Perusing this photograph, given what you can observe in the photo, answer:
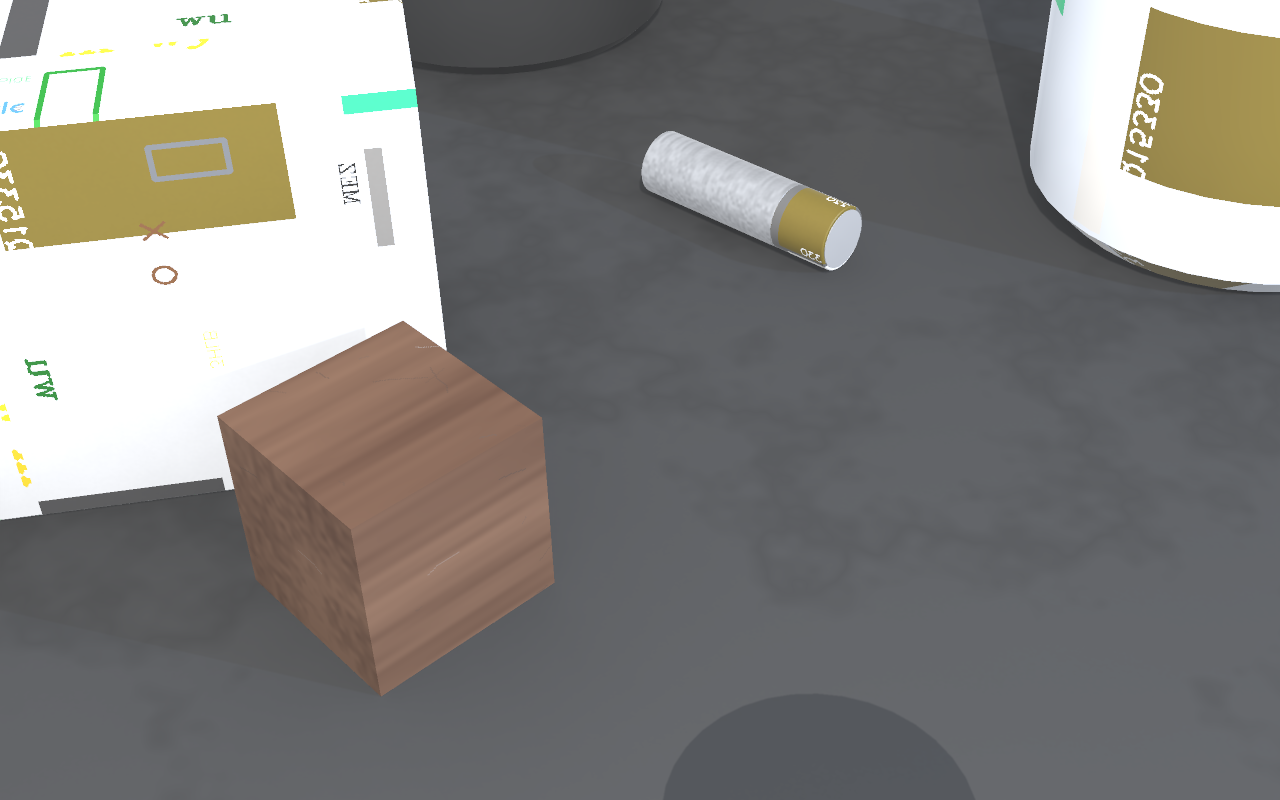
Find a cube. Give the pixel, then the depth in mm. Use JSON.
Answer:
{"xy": [392, 501], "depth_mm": 238}

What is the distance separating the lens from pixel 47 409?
0.904 feet

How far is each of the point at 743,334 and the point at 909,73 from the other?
0.12 meters

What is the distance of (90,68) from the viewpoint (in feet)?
0.84

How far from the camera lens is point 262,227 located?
261mm

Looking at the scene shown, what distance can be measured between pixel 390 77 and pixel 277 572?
0.08 meters

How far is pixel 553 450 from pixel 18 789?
0.352 ft

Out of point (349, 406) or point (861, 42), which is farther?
point (861, 42)

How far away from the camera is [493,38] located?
406mm

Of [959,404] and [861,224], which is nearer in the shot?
[959,404]

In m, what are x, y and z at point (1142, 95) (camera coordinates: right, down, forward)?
(0.097, -0.059, 0.316)

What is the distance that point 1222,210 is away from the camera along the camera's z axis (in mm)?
319

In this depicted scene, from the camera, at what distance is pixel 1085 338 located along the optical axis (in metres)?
0.32

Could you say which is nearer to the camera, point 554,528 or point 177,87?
point 177,87

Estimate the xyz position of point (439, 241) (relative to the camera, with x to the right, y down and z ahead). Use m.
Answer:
(-0.044, -0.034, 0.356)

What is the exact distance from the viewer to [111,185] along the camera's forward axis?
25.2cm

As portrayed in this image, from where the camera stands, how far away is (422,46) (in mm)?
410

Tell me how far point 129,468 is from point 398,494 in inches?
2.83
